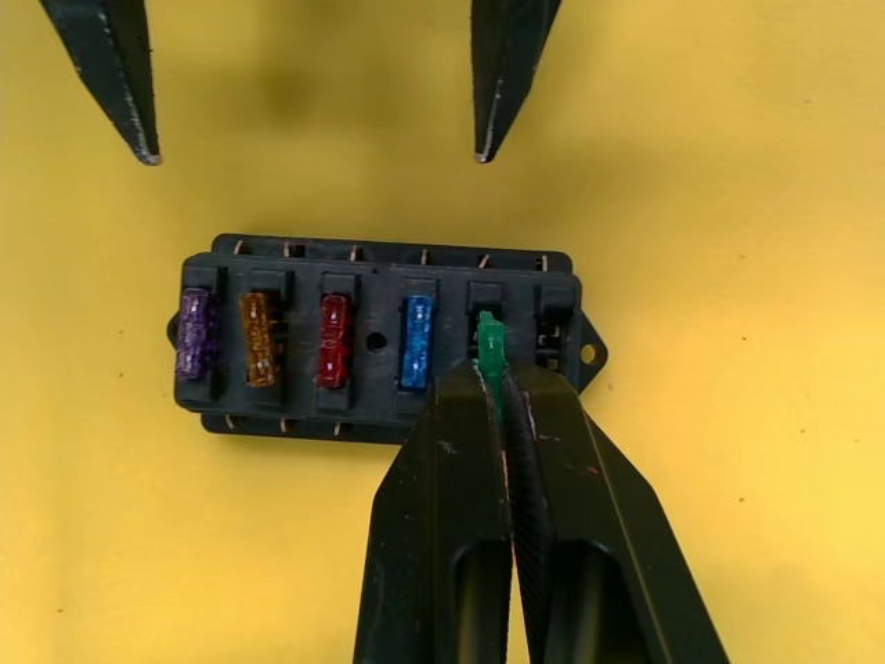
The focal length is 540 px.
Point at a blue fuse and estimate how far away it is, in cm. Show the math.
Position in the image: (419, 305)
Endpoints: (413, 389), (420, 295)
Apparent size = sqrt((420 - 413)^2 + (389 - 295)^2) = 94 px
Physical size: about 1.9 cm
Distance = focal length * physical size / apparent size = 540 * 1.9 / 94 = 10.9 cm
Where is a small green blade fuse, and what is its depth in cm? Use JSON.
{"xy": [490, 331], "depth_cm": 10.3}
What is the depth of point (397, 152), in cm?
14.4
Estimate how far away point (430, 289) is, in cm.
11.5
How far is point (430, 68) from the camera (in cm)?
14.5
